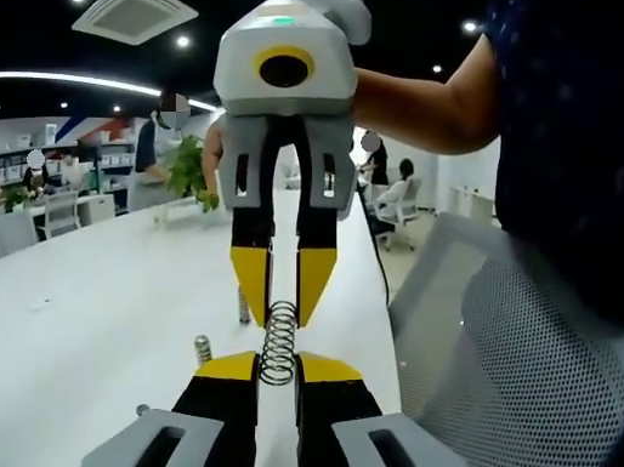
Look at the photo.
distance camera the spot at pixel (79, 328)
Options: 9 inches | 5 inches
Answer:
9 inches
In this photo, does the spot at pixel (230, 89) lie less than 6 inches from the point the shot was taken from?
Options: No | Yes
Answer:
Yes
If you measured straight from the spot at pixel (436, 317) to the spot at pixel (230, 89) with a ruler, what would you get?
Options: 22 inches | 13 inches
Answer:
13 inches
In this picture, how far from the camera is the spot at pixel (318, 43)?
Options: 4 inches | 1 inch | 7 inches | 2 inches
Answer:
4 inches
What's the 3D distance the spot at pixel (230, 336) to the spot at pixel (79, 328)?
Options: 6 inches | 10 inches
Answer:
10 inches
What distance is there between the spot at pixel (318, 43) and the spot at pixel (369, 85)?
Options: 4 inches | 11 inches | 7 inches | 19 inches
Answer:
7 inches
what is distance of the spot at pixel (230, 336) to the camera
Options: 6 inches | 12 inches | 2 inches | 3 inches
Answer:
12 inches
